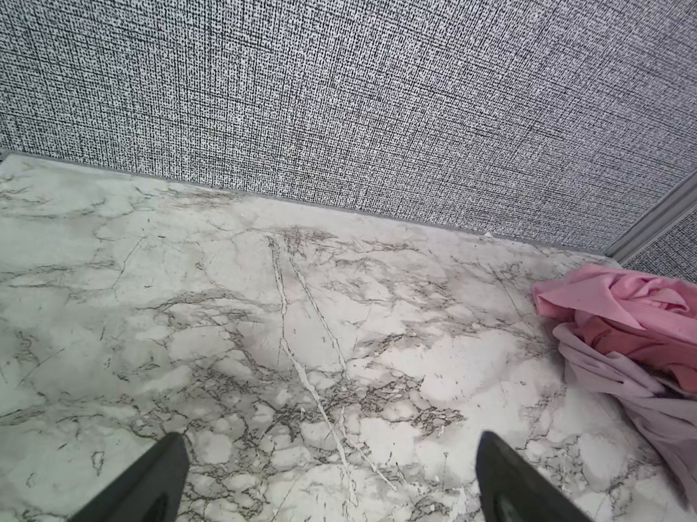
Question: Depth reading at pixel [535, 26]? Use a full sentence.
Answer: The distance between the camera and pixel [535, 26] comes out to 439 mm.

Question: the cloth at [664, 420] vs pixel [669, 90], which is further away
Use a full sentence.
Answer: Comparing pixel [669, 90] and the cloth at [664, 420], the more distant object is pixel [669, 90].

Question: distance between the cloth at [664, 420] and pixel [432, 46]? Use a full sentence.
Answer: The distance separating the cloth at [664, 420] and pixel [432, 46] is roughly 510 mm.

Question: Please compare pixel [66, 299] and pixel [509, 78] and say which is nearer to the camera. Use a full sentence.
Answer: For pixel [66, 299] versus pixel [509, 78], closer to the camera is pixel [66, 299].

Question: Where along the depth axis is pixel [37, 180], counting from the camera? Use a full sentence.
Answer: Measured from the camera, pixel [37, 180] is 357 mm away.

